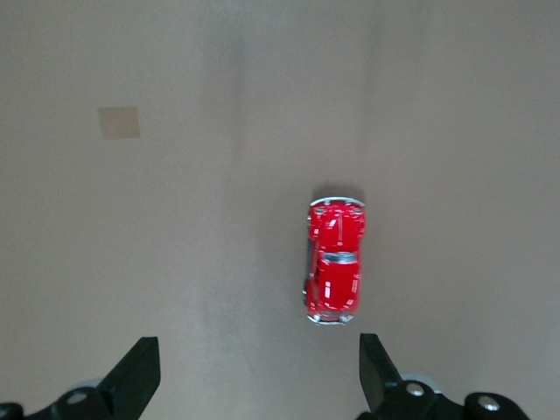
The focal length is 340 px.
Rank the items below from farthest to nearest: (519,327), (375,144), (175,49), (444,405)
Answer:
(519,327) → (375,144) → (175,49) → (444,405)

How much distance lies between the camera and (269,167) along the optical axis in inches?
10.75

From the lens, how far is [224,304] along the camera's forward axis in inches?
12.03

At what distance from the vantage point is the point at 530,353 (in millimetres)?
338

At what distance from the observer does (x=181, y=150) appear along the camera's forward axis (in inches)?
10.43

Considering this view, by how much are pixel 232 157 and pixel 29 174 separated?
0.160 metres

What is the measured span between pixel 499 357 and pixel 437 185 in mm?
196

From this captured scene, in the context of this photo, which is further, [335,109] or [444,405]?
[335,109]

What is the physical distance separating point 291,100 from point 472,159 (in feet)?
0.518

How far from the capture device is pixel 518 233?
0.300 m

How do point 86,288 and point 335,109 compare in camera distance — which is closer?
point 335,109

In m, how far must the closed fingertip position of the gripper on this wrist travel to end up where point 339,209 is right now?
0.135

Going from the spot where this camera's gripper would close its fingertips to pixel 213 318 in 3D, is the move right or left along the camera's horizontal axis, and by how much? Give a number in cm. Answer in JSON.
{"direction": "left", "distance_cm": 5.2}

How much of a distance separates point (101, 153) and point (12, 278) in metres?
0.138

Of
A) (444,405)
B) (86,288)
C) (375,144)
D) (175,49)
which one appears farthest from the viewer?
(86,288)

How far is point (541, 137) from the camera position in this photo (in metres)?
0.277

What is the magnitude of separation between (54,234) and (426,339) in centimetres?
34.8

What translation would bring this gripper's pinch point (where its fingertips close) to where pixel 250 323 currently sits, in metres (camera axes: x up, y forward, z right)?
(-0.039, 0.149, -0.019)

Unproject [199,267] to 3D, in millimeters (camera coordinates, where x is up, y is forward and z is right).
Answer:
(-46, 294, -72)

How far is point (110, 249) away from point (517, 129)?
351mm

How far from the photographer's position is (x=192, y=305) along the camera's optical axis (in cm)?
30.4

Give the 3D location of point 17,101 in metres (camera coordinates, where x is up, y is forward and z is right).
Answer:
(0.083, 0.248, -0.196)

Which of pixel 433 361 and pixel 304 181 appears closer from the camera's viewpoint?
pixel 304 181

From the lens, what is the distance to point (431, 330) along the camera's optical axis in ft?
1.066

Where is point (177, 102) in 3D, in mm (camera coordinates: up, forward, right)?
(84, 255, -80)

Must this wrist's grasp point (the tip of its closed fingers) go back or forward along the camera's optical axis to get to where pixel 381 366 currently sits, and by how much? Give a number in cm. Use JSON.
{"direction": "back", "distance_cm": 4.4}

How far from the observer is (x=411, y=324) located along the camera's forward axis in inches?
12.67
